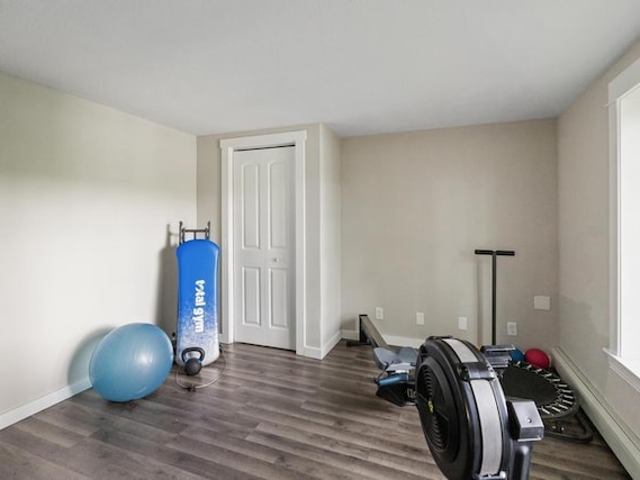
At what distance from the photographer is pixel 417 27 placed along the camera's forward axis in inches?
60.9

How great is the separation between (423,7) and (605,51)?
121cm

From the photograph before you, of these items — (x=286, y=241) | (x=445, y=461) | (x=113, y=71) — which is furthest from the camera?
(x=286, y=241)

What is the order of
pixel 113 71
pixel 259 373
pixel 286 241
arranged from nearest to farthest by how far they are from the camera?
pixel 113 71, pixel 259 373, pixel 286 241

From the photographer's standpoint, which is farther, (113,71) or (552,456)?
(113,71)

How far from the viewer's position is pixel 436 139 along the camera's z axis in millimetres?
3187

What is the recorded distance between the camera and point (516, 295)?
9.68 ft

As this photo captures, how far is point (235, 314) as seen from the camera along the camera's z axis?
351 cm

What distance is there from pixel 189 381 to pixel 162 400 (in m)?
0.31

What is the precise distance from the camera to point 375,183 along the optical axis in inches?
135

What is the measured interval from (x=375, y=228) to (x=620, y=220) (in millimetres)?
2035

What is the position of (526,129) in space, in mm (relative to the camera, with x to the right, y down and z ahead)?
(1973, -1050, 2891)

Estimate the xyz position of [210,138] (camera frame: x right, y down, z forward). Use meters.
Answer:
(-1.22, -1.14, 3.50)

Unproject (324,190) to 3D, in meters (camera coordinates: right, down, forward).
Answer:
(0.05, -0.50, 3.11)

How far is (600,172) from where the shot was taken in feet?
6.58

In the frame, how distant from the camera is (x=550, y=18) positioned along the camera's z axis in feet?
4.81

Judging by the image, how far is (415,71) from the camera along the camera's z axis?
6.54 ft

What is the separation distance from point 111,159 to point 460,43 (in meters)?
2.79

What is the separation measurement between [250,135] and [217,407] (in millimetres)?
2553

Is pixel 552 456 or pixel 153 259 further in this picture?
pixel 153 259

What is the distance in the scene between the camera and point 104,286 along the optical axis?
8.71ft

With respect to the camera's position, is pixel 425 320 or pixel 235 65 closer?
pixel 235 65

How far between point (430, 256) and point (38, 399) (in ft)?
11.3
